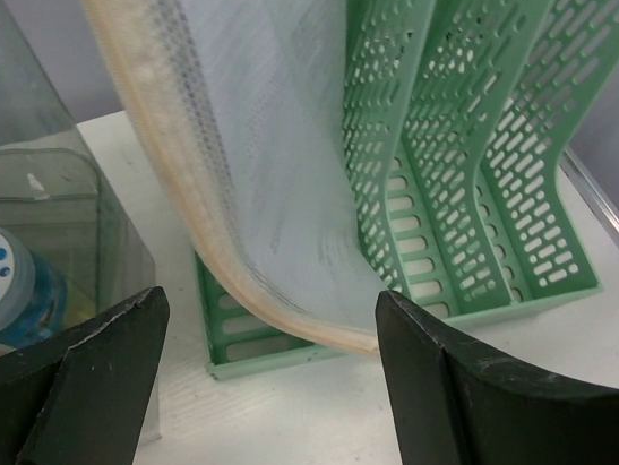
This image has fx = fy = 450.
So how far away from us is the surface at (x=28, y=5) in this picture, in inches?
13.8 in
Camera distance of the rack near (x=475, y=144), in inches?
14.7 in
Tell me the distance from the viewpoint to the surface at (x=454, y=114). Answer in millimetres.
400 mm
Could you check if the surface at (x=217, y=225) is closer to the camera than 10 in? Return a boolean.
True
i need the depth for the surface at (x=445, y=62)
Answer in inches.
15.7 in
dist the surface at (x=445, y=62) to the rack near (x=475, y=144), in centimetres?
8.2 cm
